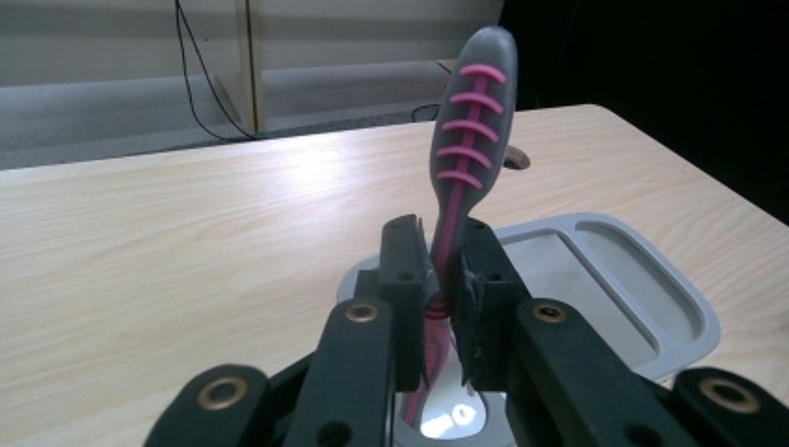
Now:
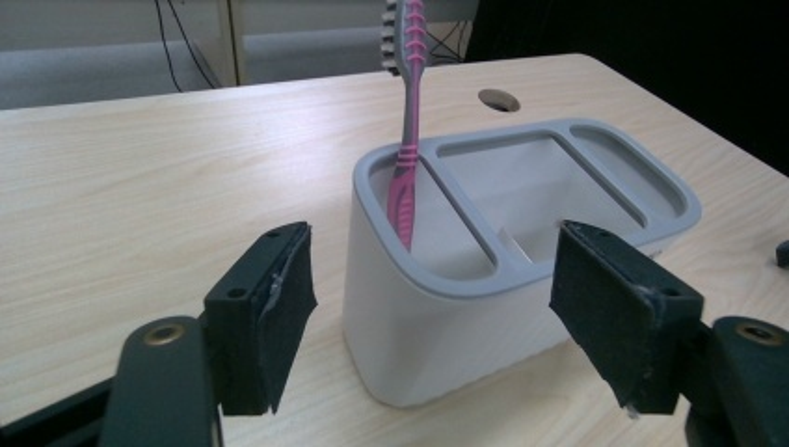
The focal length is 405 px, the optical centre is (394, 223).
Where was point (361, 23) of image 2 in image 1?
[378, 59]
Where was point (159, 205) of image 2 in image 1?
[152, 275]
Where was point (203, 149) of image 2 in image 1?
[204, 212]
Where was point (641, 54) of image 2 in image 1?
[657, 97]
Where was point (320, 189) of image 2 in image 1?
[319, 257]
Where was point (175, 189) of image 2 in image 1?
[171, 256]
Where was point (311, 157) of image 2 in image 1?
[312, 221]
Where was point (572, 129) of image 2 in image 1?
[577, 225]
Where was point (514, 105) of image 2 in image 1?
[524, 161]
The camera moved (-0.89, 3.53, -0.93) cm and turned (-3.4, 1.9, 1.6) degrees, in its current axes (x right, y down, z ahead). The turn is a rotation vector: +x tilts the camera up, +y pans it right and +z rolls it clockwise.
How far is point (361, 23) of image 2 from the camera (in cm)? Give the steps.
Same point in image 1: (378, 59)
Lens distortion: small
With the camera's turn undone = (378, 59) rotated by (3.4, -1.9, -1.6) degrees = (359, 31)
Shift in y = 31 − 23 = 8 px, too small to triangulate
Estimated depth ≈ 158.2 cm
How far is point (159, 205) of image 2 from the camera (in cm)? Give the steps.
Same point in image 1: (152, 275)
Lens distortion: small
With the camera's turn undone = (152, 275) rotated by (3.4, -1.9, -1.6) degrees = (136, 259)
Shift in y = 259 − 205 = 54 px
Pixels from centre = 259 − 223 = 36 px
Depth = (focal length × move down − pixels from centre × move ahead) / shift = (405 × 3.53 − 36 × (-0.93)) / 54 = (1429.65 − (-33.48)) / 54 = 1463.13 / 54 = 27.1 cm
